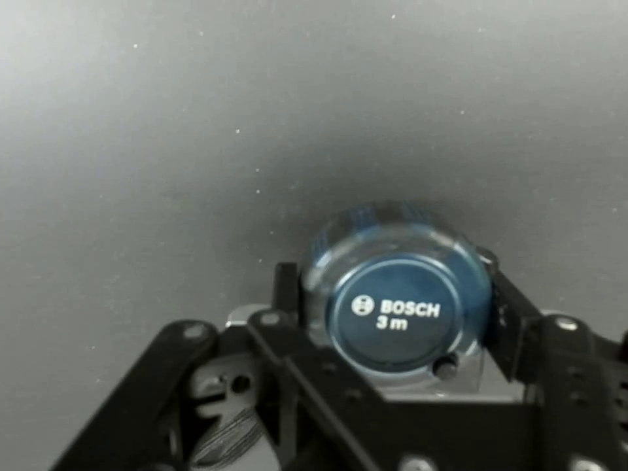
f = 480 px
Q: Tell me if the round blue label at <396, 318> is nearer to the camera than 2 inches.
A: no
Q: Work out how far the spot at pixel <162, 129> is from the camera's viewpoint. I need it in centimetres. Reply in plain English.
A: The distance between the lens and the spot at pixel <162, 129> is 18.4 centimetres.
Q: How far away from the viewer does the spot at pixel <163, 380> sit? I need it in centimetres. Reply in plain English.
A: Relative to the camera, the spot at pixel <163, 380> sits at a depth of 9.6 centimetres.
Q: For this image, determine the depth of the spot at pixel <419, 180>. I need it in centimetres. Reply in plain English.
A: The distance from the camera to the spot at pixel <419, 180> is 18.9 centimetres.
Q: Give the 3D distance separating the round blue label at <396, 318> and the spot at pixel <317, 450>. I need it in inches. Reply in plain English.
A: From the round blue label at <396, 318> to the spot at pixel <317, 450> it is 2.7 inches.
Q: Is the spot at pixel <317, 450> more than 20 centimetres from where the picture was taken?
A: no
